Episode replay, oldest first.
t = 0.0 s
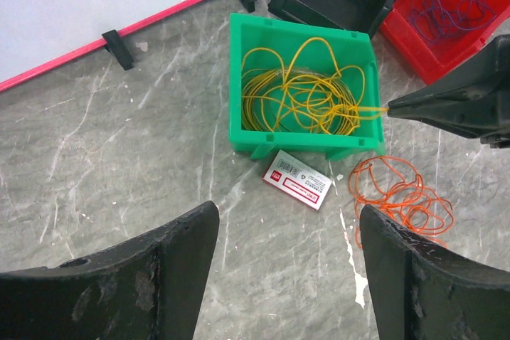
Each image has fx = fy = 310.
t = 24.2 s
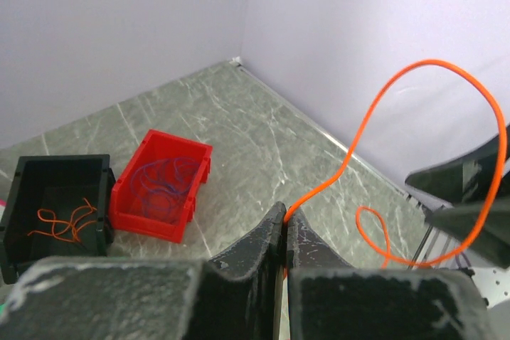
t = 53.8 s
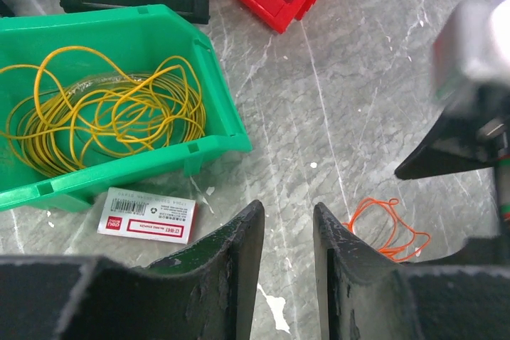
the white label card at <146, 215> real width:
38 millimeters.
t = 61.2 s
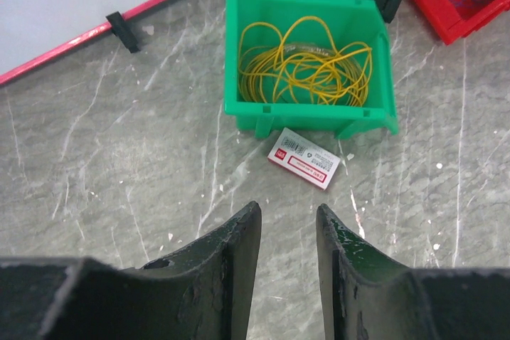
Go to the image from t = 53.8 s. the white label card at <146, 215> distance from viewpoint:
252 millimeters.
